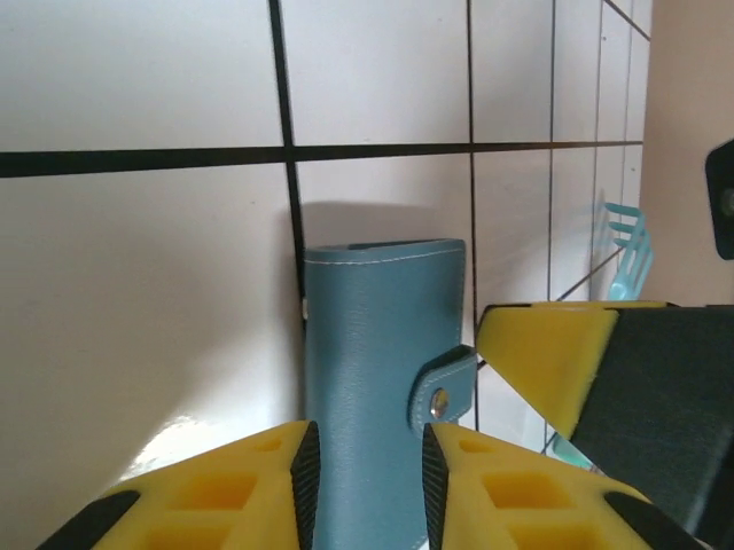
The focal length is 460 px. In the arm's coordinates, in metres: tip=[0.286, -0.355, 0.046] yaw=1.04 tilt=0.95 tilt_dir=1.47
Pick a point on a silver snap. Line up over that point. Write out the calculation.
Silver snap: at (439, 400)
Spot straight below the gripper: (258, 401)
Error right in the image ≈ 0.052 m
Error up in the image ≈ -0.011 m
Image right, in the arm's axes = (cos(yaw), sin(yaw)) = (cos(1.04), sin(1.04)) = (0.506, 0.862)
Image up, in the arm's axes = (-sin(yaw), cos(yaw)) = (-0.862, 0.506)
Move = error right * image right + error up * image up = 0.052 * (0.506, 0.862) + (-0.011) * (-0.862, 0.506) = (0.036, 0.039) m
Goal = tip + move = (0.286, -0.355) + (0.036, 0.039) = (0.322, -0.316) m
Length of the move = sqrt(0.036^2 + 0.039^2) = 0.053 m
Lined up already (within 0.02 m)? 0.053 >= 0.02, so no
